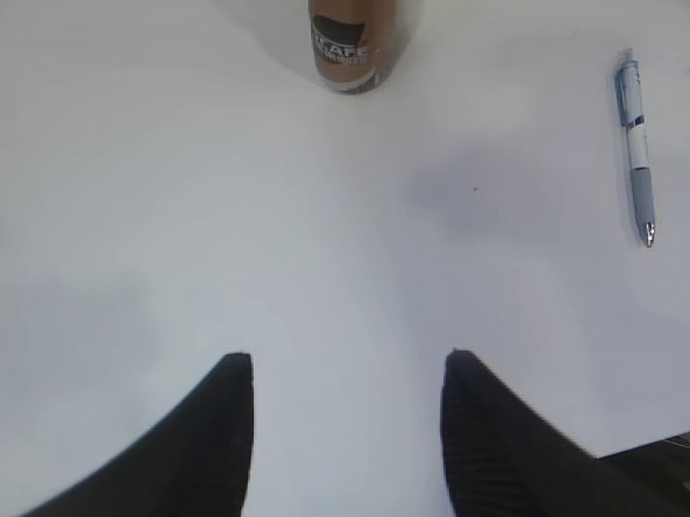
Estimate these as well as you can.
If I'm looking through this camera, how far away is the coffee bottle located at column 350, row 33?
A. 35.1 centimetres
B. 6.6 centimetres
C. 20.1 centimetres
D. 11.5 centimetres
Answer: A
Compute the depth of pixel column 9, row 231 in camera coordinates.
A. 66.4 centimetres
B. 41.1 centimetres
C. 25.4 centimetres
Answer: B
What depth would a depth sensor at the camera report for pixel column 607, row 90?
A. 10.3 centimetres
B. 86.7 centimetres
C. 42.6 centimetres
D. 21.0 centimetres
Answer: C
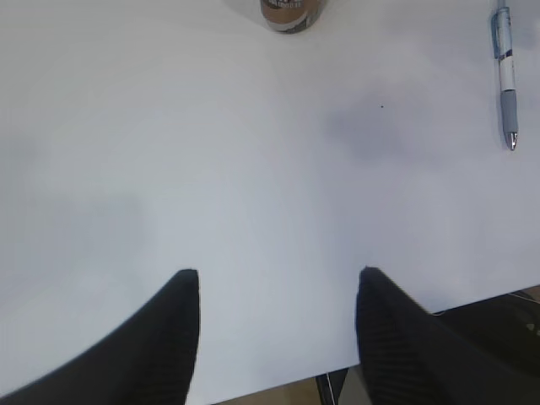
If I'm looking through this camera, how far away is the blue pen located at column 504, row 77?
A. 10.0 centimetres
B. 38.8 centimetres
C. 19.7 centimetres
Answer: B
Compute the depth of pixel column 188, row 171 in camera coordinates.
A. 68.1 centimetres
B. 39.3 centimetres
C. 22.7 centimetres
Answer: B
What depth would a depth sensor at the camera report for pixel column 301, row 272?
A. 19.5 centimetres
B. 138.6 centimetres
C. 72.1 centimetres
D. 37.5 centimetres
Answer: D
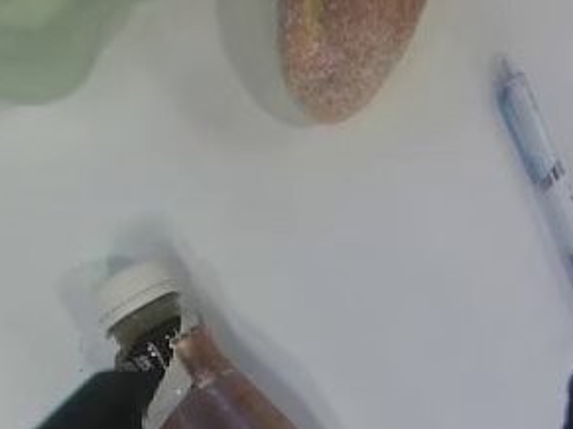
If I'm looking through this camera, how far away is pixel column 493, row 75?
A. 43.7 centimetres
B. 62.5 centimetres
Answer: A
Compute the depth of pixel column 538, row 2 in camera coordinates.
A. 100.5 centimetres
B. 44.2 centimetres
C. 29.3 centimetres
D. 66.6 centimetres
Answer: B
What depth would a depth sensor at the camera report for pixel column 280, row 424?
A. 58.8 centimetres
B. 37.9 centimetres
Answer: B
